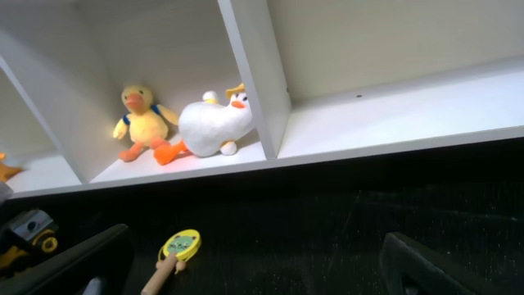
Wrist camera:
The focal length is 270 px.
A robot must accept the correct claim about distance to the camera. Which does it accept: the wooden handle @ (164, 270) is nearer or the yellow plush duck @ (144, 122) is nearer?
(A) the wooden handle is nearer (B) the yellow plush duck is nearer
(A)
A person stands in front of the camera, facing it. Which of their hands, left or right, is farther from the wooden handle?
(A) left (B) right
(A)
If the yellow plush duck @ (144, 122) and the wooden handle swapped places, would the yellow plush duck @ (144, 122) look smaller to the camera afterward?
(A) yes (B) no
(B)
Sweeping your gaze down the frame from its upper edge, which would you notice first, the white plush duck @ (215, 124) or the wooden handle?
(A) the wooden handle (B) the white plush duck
(B)
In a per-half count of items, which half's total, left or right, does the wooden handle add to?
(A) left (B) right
(A)
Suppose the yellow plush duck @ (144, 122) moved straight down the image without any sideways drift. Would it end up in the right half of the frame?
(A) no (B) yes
(A)
